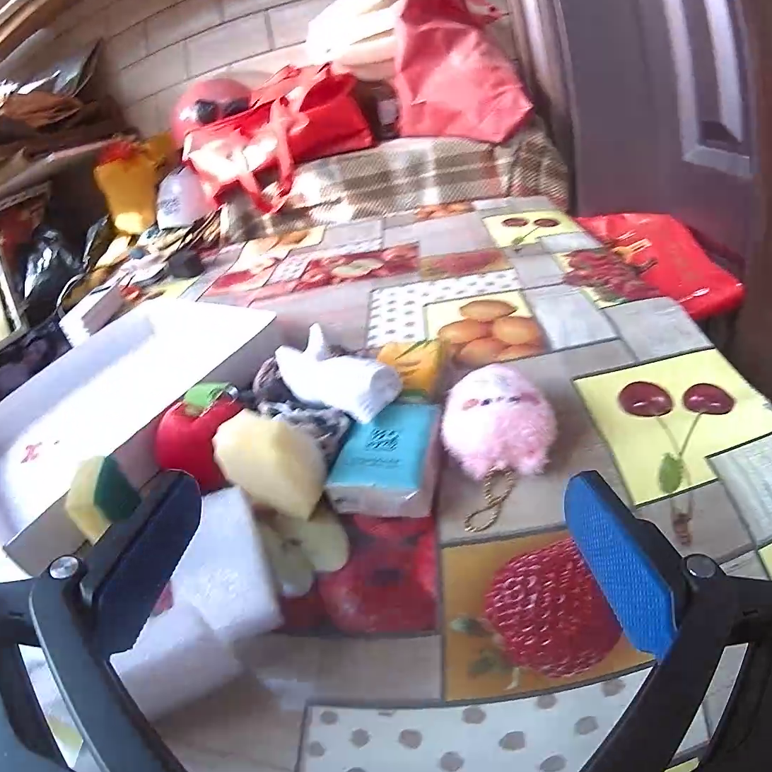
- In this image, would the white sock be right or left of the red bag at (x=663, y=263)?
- Left.
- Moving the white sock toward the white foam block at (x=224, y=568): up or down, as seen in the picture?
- Down.
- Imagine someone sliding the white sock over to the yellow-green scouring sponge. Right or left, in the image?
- Left.
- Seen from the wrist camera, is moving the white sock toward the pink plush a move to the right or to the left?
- Right.
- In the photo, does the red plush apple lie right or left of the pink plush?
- Left.
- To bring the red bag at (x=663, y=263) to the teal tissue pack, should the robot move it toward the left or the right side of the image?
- Left.
